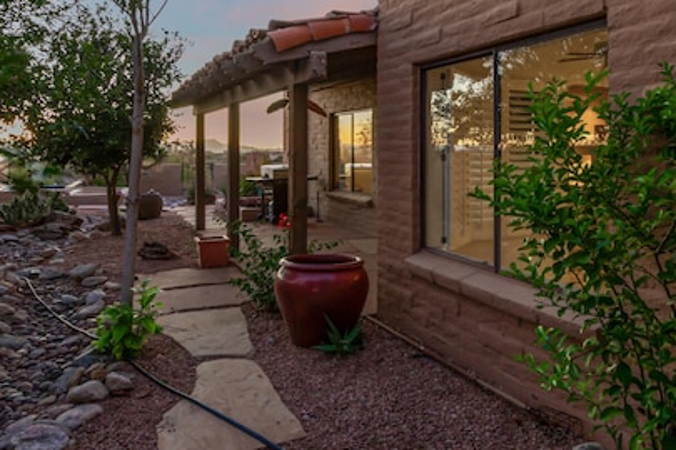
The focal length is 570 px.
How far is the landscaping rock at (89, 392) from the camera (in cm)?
344.5
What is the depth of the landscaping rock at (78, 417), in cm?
319.3
